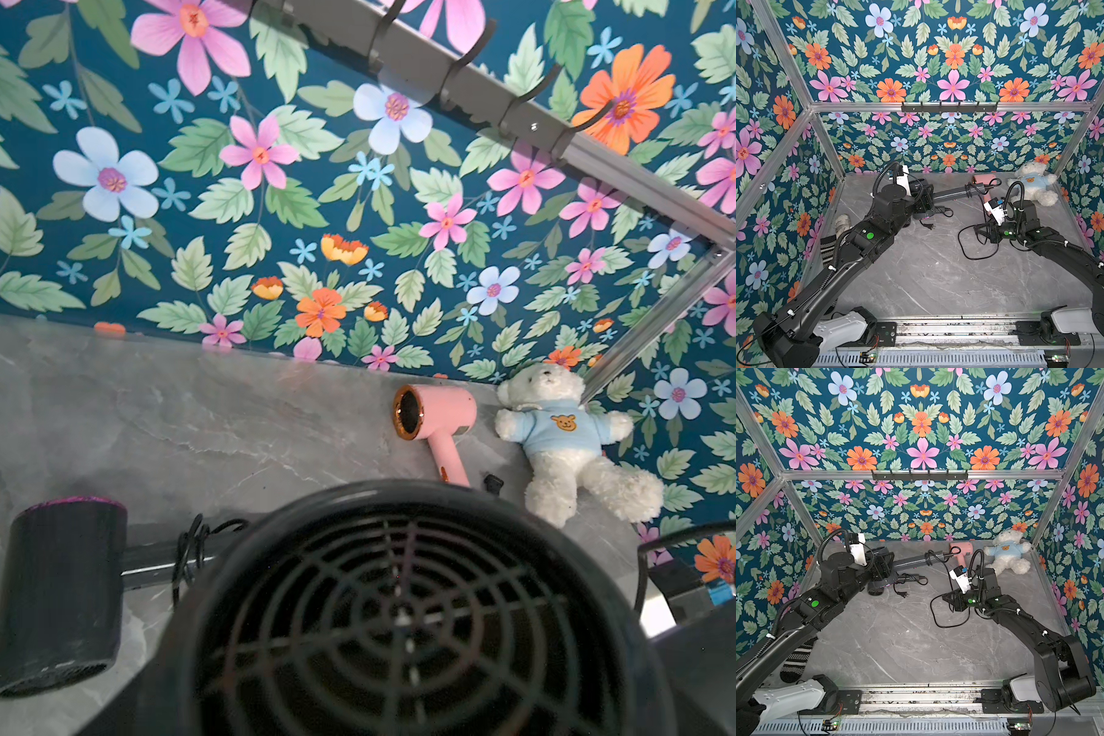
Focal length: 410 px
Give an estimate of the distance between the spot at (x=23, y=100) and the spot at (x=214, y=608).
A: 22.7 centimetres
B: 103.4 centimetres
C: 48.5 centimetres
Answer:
C: 48.5 centimetres
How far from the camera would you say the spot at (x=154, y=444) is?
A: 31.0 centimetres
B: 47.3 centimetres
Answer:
B: 47.3 centimetres
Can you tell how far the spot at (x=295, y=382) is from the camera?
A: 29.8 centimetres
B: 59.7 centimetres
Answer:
B: 59.7 centimetres
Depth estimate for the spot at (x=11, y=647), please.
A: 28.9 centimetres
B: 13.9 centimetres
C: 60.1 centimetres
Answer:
A: 28.9 centimetres
